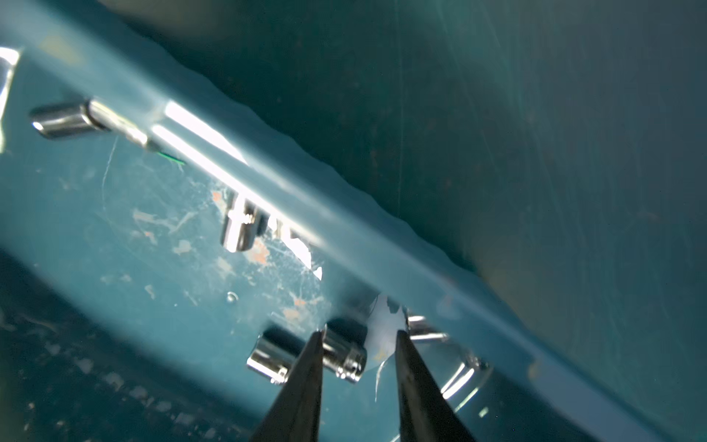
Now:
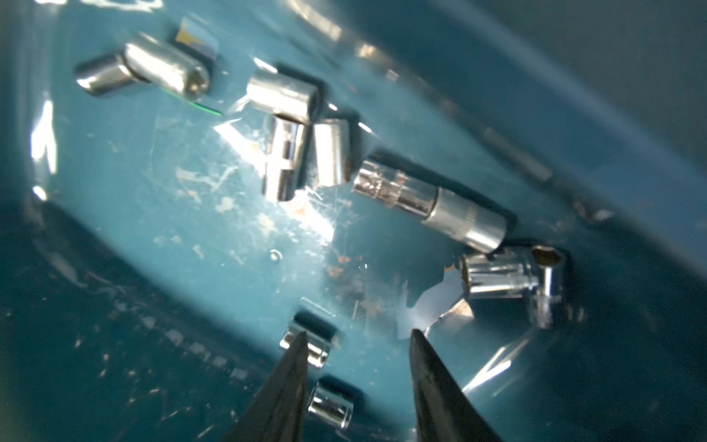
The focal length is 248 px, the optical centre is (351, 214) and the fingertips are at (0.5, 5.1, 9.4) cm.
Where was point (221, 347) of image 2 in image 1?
[166, 391]
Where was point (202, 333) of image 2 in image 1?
[146, 376]
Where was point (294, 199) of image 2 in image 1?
[253, 246]
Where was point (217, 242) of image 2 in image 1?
[171, 283]
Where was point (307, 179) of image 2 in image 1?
[266, 228]
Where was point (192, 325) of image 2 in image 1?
[135, 368]
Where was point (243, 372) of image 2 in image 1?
[189, 416]
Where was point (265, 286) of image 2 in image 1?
[219, 327]
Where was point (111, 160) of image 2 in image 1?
[59, 196]
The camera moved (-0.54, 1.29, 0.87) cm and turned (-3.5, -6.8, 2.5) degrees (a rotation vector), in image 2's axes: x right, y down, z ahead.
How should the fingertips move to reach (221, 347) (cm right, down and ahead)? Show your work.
In image 1: (166, 391)
Lens distortion: small, but non-square pixels can throw off triangulation
Depth by eye ~ 11.6 cm
Right of the camera ~ -6.1 cm
Down from the camera ~ 5.8 cm
From the fingertips = (right, down, depth) - fingertips = (-6.1, 5.8, 11.6) - (0.5, 5.1, 9.4) = (-6.6, 0.7, 2.2) cm
Would closing now pinch that exact spot? no
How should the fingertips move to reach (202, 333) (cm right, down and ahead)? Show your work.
In image 1: (146, 376)
Lens distortion: small, but non-square pixels can throw off triangulation
Depth by eye ~ 11.6 cm
Right of the camera ~ -7.0 cm
Down from the camera ~ 5.2 cm
From the fingertips = (right, down, depth) - fingertips = (-7.0, 5.2, 11.6) - (0.5, 5.1, 9.4) = (-7.5, 0.1, 2.2) cm
Would closing now pinch that exact spot? no
